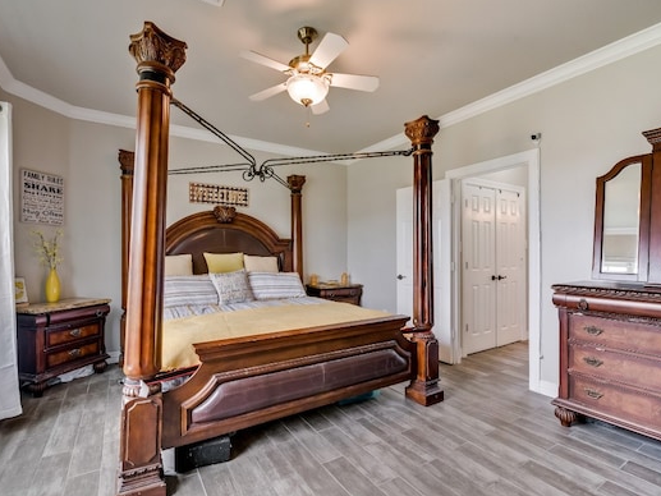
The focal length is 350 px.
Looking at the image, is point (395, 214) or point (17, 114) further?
point (395, 214)

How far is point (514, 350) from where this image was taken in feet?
14.8

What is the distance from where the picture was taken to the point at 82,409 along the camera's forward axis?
260cm

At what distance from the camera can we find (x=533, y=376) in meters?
3.20

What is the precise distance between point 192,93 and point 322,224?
2.61 meters

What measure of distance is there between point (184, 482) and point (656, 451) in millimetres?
2792

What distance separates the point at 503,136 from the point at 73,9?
351 cm

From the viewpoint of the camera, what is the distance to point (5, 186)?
2.38m

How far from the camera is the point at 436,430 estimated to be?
97.4 inches

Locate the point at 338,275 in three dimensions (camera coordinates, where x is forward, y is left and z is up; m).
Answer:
(5.45, -0.10, -0.42)

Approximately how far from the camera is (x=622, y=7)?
2.29 m

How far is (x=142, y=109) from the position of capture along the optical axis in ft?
5.51

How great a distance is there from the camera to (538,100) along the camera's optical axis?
3.20 metres

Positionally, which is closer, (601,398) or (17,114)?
(601,398)

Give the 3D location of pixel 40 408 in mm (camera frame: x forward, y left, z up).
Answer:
(2585, 2230, -1232)

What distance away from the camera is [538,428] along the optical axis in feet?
8.29

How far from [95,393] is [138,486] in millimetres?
1649

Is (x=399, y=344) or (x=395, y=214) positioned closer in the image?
(x=399, y=344)

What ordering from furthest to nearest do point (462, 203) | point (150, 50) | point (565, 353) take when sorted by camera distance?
point (462, 203) > point (565, 353) > point (150, 50)

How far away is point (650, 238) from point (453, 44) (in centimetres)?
190

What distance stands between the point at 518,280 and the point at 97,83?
17.5 feet

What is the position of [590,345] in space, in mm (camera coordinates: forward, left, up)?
(2443, -1700, -645)

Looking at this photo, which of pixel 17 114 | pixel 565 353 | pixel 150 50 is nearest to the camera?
pixel 150 50
